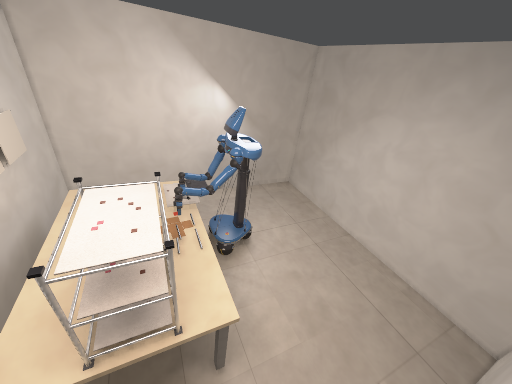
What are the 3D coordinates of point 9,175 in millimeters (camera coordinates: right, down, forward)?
(-2133, -143, 1848)

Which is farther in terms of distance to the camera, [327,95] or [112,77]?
[327,95]

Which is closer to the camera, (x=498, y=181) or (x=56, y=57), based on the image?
(x=498, y=181)

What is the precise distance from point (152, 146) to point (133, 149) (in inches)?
10.28

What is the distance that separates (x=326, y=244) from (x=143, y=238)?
272.9 cm

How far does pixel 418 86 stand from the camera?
92.57 inches

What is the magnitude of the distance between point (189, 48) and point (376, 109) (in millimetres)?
2596

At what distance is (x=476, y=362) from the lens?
6.545 ft

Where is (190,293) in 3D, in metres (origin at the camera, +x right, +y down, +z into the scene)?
(-0.442, 0.684, 1.440)

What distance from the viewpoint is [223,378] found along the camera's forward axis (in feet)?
5.44

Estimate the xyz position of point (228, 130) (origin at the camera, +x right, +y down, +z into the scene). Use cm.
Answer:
(-26.9, -60.2, 209.0)

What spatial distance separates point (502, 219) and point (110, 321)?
3111 millimetres

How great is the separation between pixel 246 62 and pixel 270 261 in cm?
289.6

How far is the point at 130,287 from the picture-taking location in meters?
1.07

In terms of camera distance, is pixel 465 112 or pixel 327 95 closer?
pixel 465 112

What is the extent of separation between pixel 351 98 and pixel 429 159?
1.38m

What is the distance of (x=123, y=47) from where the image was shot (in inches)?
100.50

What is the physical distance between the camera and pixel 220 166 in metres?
3.91

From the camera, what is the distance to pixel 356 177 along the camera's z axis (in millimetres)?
3201

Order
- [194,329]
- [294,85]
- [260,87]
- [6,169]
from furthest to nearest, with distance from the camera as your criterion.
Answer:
[294,85] → [260,87] → [6,169] → [194,329]

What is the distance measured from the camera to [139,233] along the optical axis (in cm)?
100.2

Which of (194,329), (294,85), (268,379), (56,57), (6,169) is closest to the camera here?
(194,329)

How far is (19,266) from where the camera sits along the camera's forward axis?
5.993 ft
